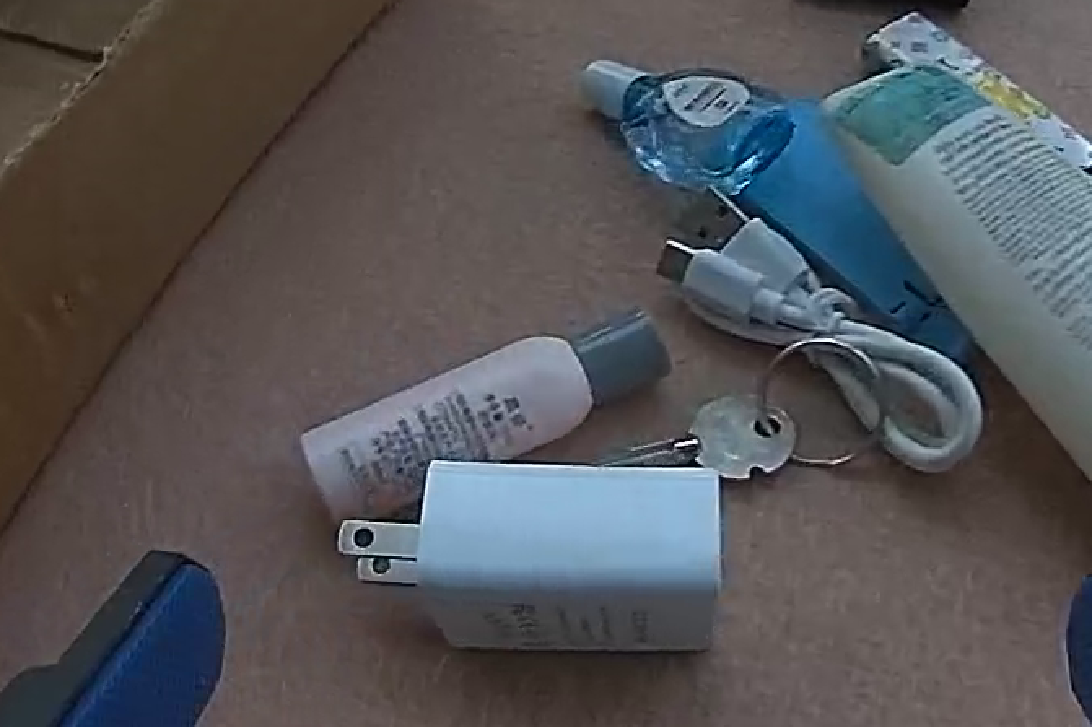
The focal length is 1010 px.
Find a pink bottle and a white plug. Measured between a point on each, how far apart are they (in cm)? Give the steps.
Pink bottle: pixel (515, 402), depth: about 18.2 cm
White plug: pixel (523, 555), depth: about 14.6 cm
Offset across the image: about 1.9 cm
Depth offset = 18.2 - 14.6 = 3.6 cm
Straight-line distance = sqrt(offset across the image^2 + depth offset^2) = sqrt(1.9^2 + 3.6^2) = 4.1 cm
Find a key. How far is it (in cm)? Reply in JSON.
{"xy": [739, 438], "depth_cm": 19.2}
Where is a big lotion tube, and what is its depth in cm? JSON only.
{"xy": [1074, 298], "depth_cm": 17.3}
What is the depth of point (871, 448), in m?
0.192
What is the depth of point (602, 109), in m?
0.244
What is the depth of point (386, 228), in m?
0.229
